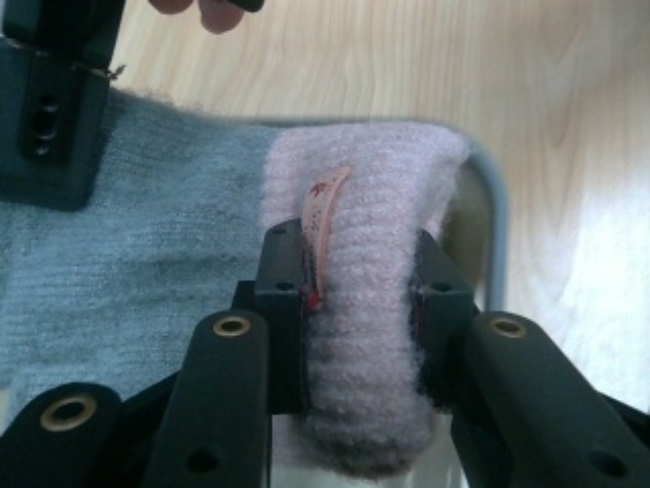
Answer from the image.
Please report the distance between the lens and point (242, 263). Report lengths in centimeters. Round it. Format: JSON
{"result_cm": 12}
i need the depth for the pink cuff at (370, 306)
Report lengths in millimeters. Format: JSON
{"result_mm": 85}
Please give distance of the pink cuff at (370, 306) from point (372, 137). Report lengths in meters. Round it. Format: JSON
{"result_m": 0.04}
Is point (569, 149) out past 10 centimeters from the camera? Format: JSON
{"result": true}
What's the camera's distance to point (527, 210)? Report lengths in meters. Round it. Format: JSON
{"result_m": 0.24}
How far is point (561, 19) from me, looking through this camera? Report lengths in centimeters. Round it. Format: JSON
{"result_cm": 28}
